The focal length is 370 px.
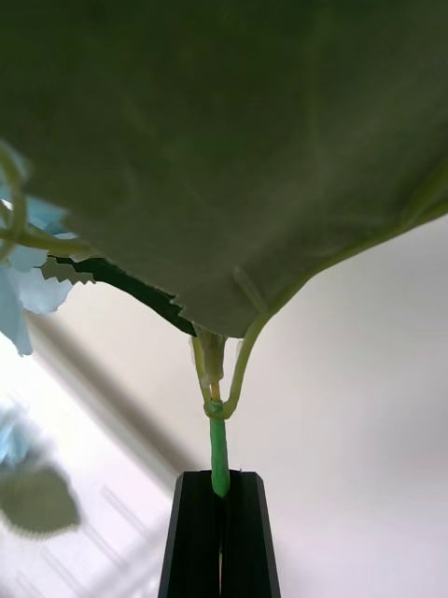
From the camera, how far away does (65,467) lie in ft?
1.153

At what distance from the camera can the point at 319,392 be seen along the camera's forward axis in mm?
301

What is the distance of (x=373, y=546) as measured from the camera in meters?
0.309

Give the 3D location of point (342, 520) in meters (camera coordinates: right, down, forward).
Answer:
(0.103, 0.191, 0.312)

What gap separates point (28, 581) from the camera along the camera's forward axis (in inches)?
14.76

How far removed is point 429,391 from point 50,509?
36.5cm

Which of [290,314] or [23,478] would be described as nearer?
[290,314]

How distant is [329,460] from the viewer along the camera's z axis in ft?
1.008

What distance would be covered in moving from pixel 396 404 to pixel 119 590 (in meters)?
0.320

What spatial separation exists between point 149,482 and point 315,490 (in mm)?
151

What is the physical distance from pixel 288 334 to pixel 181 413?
0.121 meters

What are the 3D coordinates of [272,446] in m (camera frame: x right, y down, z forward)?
(0.043, 0.127, 0.316)

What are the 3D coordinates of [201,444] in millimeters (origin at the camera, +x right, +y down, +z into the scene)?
(-19, 131, 329)

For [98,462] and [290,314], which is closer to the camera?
[290,314]

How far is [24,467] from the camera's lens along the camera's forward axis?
359mm

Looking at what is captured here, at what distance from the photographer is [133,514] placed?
34.3cm

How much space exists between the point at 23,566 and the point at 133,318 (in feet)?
0.957

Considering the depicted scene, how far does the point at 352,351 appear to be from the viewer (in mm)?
292

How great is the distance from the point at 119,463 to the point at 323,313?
0.233 metres

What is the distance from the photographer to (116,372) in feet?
1.107

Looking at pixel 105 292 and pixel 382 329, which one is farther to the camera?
pixel 105 292
